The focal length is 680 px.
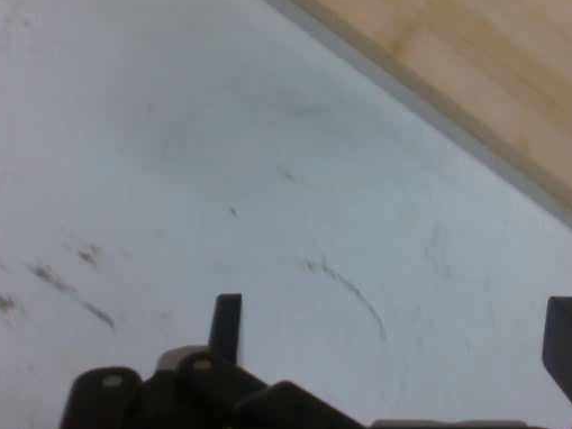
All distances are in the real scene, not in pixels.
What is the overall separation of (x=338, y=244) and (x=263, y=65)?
0.097m

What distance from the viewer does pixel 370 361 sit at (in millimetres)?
324

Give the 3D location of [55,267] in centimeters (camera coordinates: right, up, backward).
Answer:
(-10.7, -2.5, -31.7)

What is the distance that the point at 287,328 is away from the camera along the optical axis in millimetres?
322

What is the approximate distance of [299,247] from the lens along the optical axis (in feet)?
1.075

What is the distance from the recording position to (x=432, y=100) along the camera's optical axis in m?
0.343

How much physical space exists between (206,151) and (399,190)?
9.7 cm

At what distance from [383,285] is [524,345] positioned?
73mm

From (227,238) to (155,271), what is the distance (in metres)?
0.037

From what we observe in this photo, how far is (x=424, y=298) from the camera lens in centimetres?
33.0

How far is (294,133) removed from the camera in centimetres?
33.5

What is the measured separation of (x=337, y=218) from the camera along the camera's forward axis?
33.1 cm

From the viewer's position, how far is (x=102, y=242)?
0.320m

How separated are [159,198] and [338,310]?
0.101 meters

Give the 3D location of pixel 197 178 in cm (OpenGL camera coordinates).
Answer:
(-4.3, 1.8, -32.8)

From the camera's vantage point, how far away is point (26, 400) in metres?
0.309

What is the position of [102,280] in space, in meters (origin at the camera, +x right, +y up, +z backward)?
(-0.085, -0.031, -0.318)

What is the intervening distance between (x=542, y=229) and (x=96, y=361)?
223 mm
